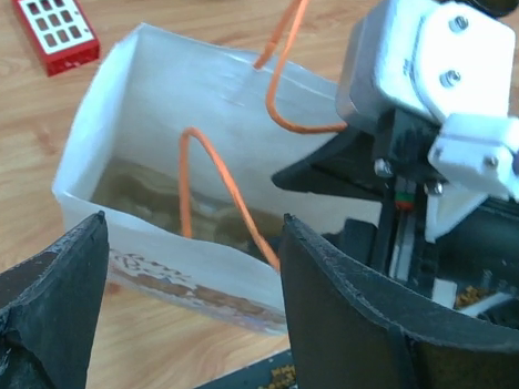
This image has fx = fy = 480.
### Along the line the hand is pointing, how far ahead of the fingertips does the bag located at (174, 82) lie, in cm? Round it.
Approximately 17 centimetres.

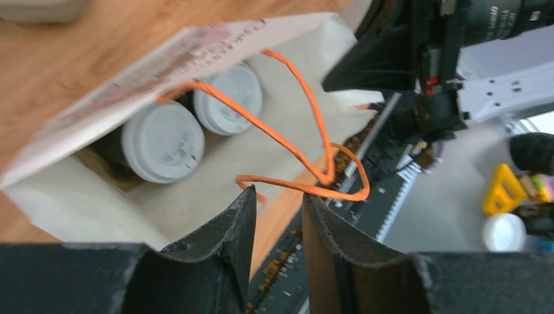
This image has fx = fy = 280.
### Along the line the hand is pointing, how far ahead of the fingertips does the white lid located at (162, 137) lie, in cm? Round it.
Approximately 13 centimetres.

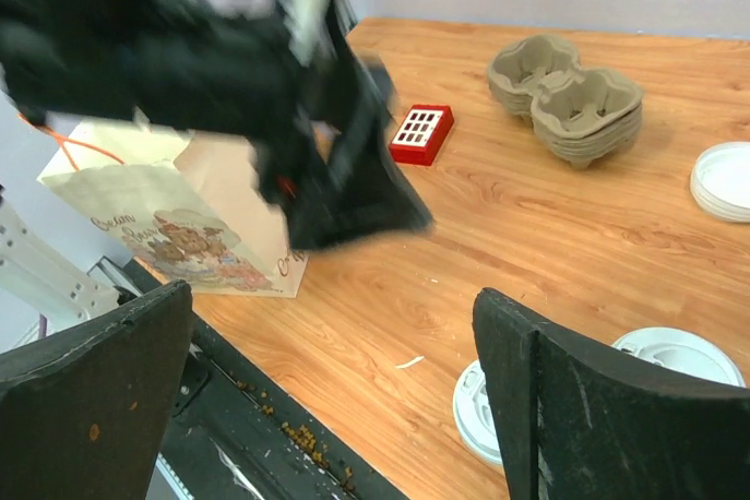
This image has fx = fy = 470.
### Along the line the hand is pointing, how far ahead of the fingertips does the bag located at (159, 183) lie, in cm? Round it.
Approximately 27 centimetres.

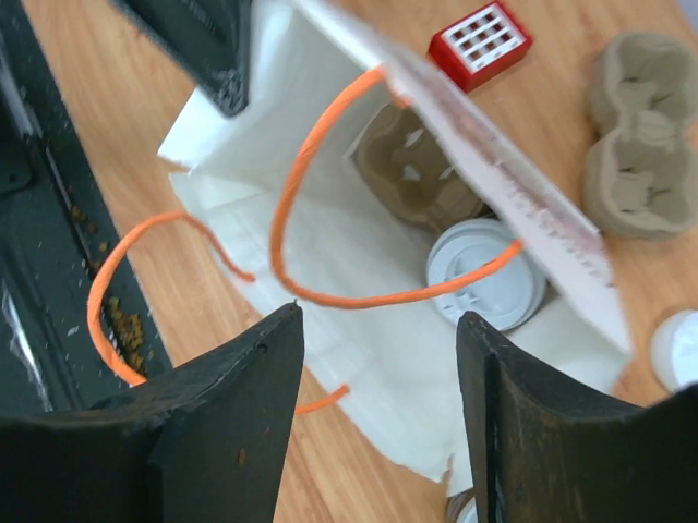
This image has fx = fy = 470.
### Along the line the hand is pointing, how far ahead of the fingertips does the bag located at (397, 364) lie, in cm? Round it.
Approximately 5 centimetres.

